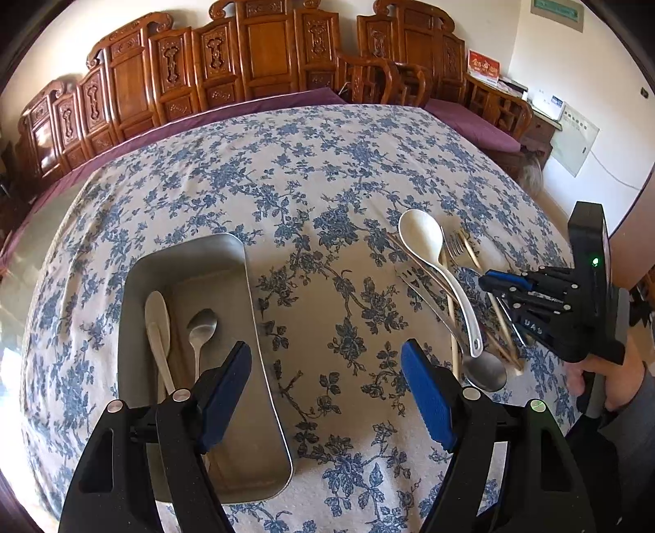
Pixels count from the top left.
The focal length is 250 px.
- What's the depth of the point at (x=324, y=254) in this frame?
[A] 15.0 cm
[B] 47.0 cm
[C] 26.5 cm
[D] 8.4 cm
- C
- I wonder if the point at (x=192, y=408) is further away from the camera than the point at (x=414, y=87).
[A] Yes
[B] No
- B
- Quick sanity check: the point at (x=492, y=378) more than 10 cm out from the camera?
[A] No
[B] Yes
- B
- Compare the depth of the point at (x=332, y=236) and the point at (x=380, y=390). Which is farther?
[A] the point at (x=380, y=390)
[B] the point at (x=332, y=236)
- B
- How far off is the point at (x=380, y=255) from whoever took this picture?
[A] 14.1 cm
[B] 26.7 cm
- B
